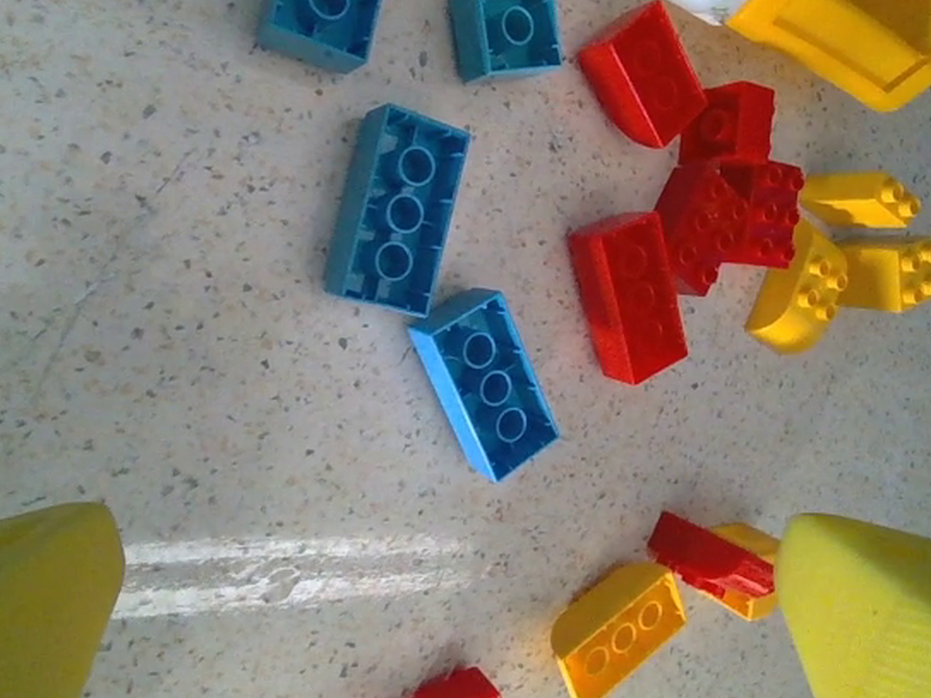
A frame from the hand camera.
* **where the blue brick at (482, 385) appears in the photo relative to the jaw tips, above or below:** Above.
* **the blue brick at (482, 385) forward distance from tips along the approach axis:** 130 mm.
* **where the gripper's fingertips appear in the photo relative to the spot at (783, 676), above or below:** Above.
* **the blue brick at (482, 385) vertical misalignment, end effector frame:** Down by 62 mm.
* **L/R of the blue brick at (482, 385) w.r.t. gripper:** Right.
